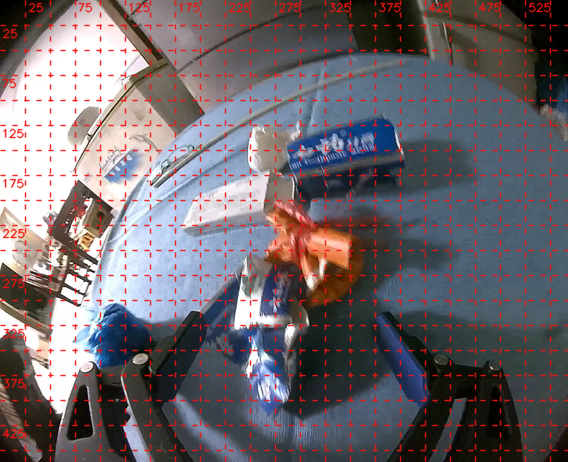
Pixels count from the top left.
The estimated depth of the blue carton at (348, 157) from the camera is 13.7 cm.
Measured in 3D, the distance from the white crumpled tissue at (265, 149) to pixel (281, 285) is 13.0 cm.
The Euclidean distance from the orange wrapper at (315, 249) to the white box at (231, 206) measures 10.0 cm.
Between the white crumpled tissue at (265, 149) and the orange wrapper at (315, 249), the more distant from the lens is the white crumpled tissue.
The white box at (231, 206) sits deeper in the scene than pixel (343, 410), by 9.4 cm.
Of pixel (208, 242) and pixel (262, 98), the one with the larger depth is pixel (262, 98).
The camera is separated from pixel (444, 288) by 10.5 cm.
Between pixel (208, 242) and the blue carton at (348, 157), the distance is 14.9 cm.
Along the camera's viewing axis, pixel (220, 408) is 12.2 cm out.
